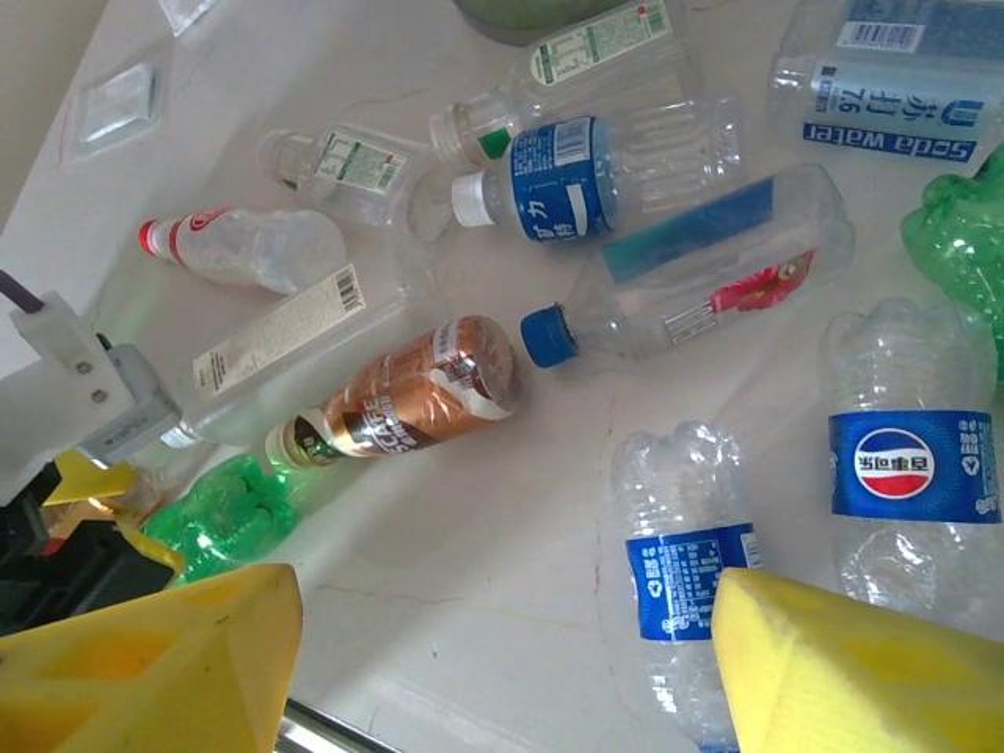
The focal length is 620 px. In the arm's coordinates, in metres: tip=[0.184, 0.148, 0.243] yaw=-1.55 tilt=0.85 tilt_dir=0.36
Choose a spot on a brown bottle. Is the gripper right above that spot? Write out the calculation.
Brown bottle: pixel (418, 392)
Going straight down, the gripper lands at: (660, 588)
Offset right in the picture ≈ -0.114 m
Offset up in the picture ≈ 0.093 m
Picture right, in the arm's axes = (cos(yaw), sin(yaw)) = (cos(-1.55), sin(-1.55)) = (0.021, -1.000)
Picture up, in the arm's axes = (-sin(yaw), cos(yaw)) = (1.000, 0.021)
Move = offset right × picture right + offset up × picture up = -0.114 × (0.021, -1.000) + 0.093 × (1.000, 0.021) = (0.091, 0.116) m
Goal = tip + move = (0.184, 0.148) + (0.091, 0.116) = (0.275, 0.264) m
Length of the move = √(0.091² + 0.116²) = 0.147 m
Lined up (within 0.02 m)? 0.147 ≥ 0.02, so no
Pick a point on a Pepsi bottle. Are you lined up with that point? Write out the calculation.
Pepsi bottle: pixel (910, 465)
Going straight down, the gripper lands at: (660, 588)
Offset right in the picture ≈ 0.096 m
Offset up in the picture ≈ 0.044 m
Picture right, in the arm's axes = (cos(yaw), sin(yaw)) = (cos(-1.55), sin(-1.55)) = (0.021, -1.000)
Picture up, in the arm's axes = (-sin(yaw), cos(yaw)) = (1.000, 0.021)
Move = offset right × picture right + offset up × picture up = 0.096 × (0.021, -1.000) + 0.044 × (1.000, 0.021) = (0.046, -0.095) m
Goal = tip + move = (0.184, 0.148) + (0.046, -0.095) = (0.230, 0.053) m
Length of the move = √(0.046² + (-0.095)²) = 0.106 m
Lined up (within 0.02 m)? 0.106 ≥ 0.02, so no
